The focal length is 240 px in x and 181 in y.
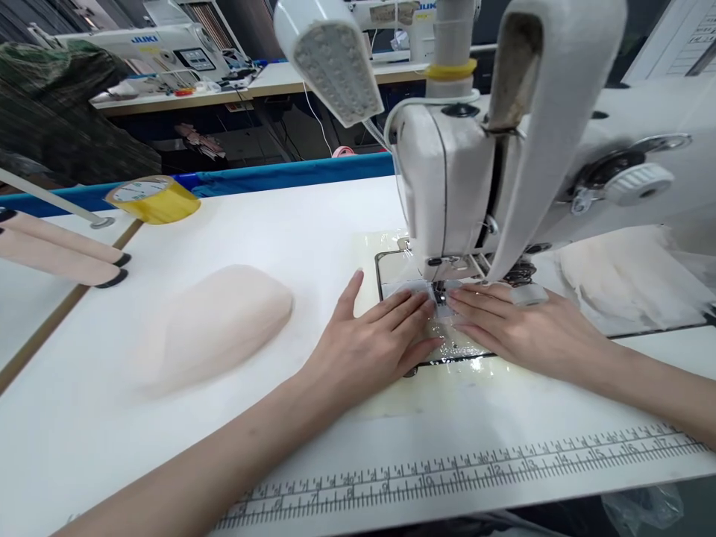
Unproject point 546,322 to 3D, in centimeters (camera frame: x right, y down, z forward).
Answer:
(14.3, 5.5, 15.6)

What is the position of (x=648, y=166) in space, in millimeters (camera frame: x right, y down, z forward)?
(80, -38, 50)

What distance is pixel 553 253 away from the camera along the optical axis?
9.65 inches

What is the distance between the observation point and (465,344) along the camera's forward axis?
21.7 cm

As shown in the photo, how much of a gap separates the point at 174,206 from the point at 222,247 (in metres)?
0.143

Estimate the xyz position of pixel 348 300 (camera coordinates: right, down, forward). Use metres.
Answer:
(-0.007, 0.039, 0.226)

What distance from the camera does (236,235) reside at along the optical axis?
40.8cm

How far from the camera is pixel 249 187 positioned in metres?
0.595

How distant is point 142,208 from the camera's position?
46.4 centimetres

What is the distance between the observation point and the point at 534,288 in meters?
0.114

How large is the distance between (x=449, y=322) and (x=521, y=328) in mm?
80

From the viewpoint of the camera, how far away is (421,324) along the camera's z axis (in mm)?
218

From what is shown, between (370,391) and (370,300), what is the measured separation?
11.7 centimetres

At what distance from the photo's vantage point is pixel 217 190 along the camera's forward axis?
604 mm

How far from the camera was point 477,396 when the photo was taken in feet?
0.606
